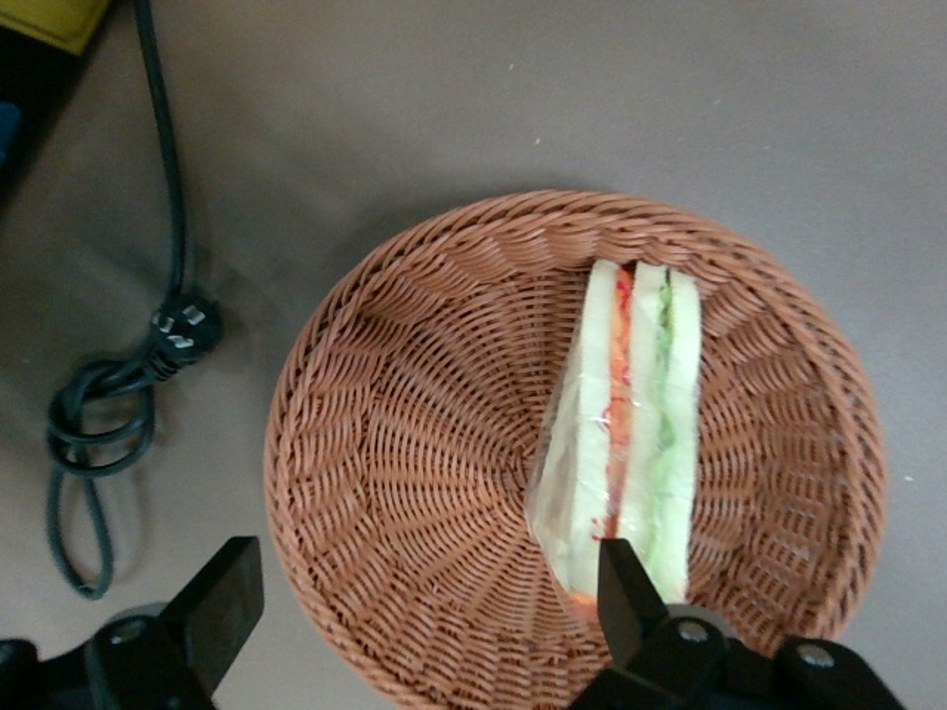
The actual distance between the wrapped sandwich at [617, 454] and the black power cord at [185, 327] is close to 24 centimeters.
